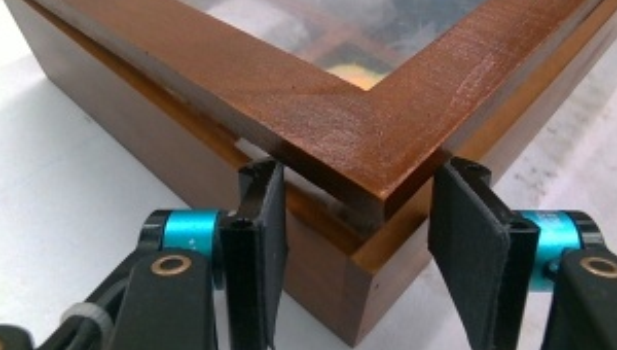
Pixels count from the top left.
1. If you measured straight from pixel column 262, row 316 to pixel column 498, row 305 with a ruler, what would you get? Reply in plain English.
Just about 4.0 cm.
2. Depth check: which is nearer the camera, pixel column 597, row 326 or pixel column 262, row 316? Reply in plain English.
Pixel column 597, row 326, by the look of it.
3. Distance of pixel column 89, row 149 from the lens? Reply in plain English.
About 19.1 cm.
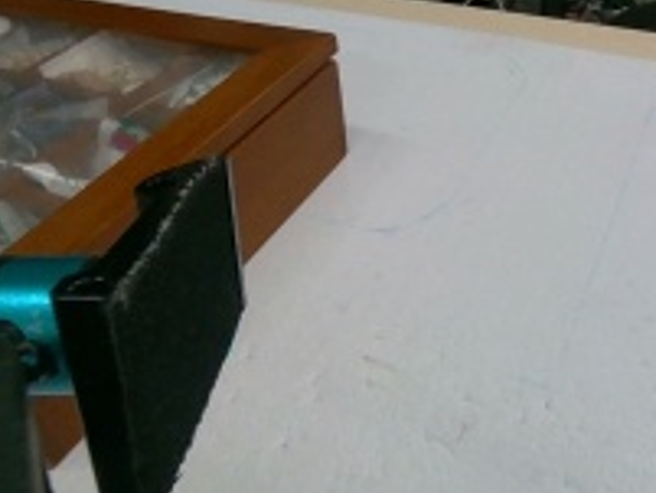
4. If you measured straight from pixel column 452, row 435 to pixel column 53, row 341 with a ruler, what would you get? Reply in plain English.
Just about 16.5 cm.
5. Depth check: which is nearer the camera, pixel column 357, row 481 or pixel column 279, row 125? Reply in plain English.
Pixel column 357, row 481, by the look of it.
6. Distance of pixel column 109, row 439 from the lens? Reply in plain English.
About 7.9 cm.
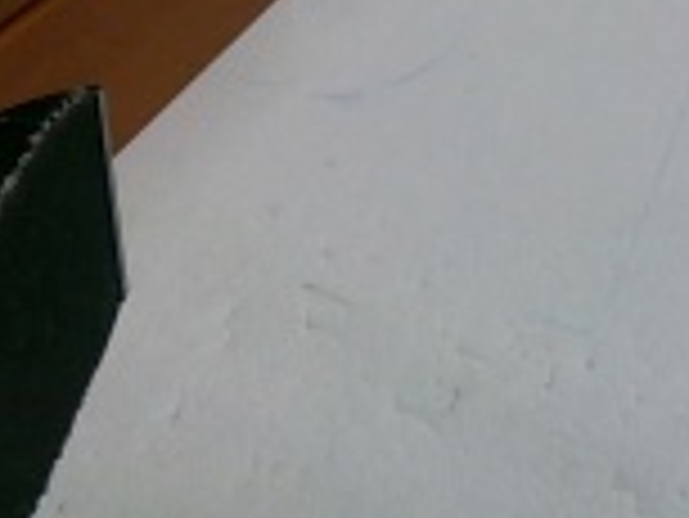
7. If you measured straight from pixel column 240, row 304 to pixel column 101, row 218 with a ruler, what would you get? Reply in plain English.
Just about 11.8 cm.
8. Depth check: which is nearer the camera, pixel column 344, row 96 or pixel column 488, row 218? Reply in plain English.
Pixel column 488, row 218, by the look of it.
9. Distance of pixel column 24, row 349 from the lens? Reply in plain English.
About 8.9 cm.
